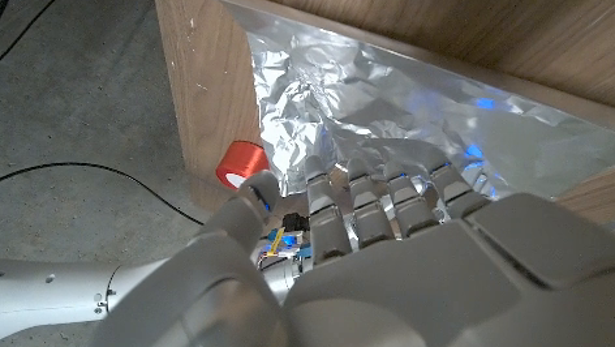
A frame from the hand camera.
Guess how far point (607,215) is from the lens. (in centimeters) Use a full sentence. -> The range from the camera to point (607,215) is 24.9 centimeters.
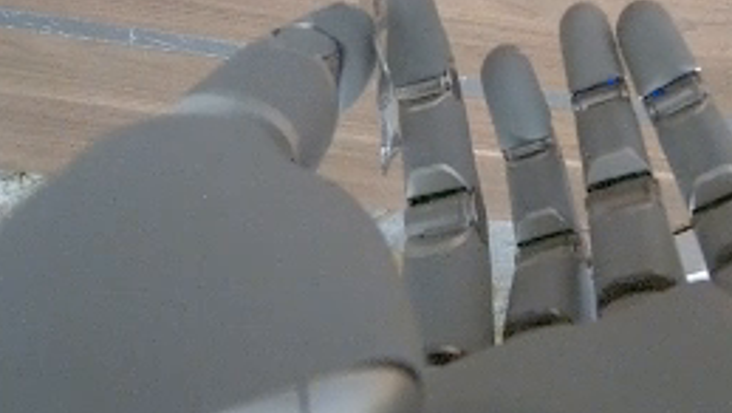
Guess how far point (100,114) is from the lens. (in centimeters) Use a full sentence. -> The range from the camera to point (100,114) is 46.0 centimeters.
